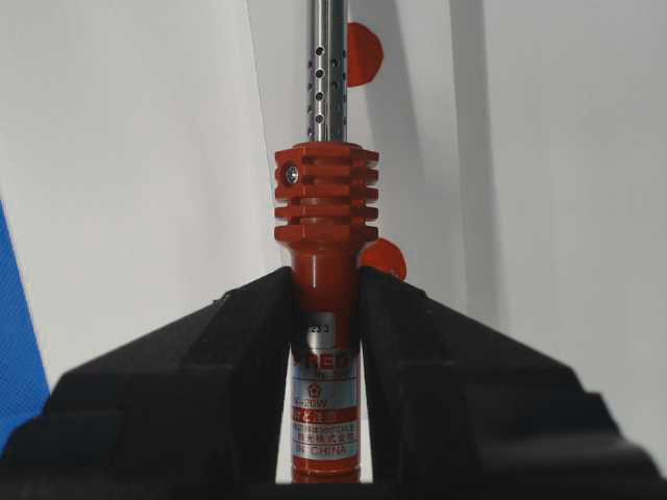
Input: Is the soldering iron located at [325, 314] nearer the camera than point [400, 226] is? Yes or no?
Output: yes
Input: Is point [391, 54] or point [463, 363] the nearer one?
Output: point [463, 363]
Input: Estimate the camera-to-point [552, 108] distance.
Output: roughly 21.3 centimeters
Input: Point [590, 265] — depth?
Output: roughly 22.4 centimeters
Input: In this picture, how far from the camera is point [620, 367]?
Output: roughly 23.2 centimeters
